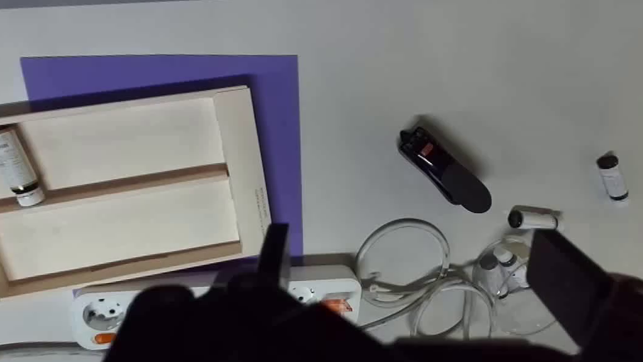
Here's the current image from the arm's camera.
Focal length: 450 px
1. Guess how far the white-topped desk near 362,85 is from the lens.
49.2 cm
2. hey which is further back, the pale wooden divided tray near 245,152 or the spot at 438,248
the spot at 438,248
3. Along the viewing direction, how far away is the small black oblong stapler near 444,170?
50.4 cm
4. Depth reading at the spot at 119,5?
41.2 cm
